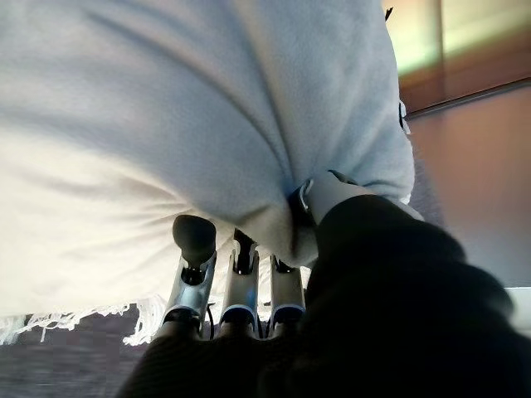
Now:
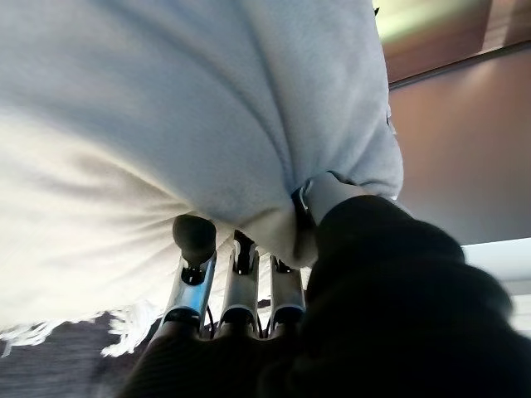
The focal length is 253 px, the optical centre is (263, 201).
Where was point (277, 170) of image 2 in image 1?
moved
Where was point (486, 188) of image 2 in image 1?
out of view
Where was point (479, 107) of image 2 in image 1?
out of view
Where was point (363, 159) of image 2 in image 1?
moved
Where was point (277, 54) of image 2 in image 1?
moved
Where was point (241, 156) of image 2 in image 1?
moved
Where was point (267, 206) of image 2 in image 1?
moved
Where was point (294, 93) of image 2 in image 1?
moved
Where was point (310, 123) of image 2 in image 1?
moved
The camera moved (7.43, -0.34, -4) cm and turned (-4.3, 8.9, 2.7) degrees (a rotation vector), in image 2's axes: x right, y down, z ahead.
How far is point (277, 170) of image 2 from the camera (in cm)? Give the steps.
Same point in image 1: it moved, so can't triangulate
Depth by eye ≈ 9.0 cm
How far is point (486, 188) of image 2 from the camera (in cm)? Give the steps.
Same point in image 1: out of view, so can't triangulate
Depth by eye ≈ 82.7 cm
